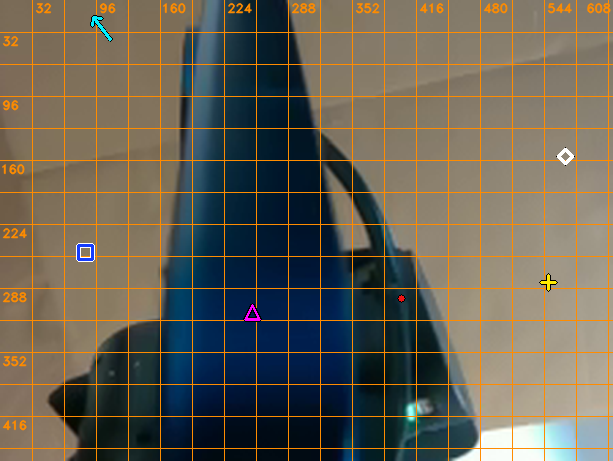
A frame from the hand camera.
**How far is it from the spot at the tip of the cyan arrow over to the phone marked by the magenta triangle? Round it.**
Around 93 cm

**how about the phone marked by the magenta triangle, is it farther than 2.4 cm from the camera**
Yes

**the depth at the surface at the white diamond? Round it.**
Around 94 cm

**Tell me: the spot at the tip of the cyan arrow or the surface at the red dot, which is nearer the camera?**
The surface at the red dot

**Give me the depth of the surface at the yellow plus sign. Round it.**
Around 98 cm

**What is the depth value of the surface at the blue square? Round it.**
Around 99 cm

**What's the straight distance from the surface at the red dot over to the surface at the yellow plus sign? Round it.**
Around 76 cm

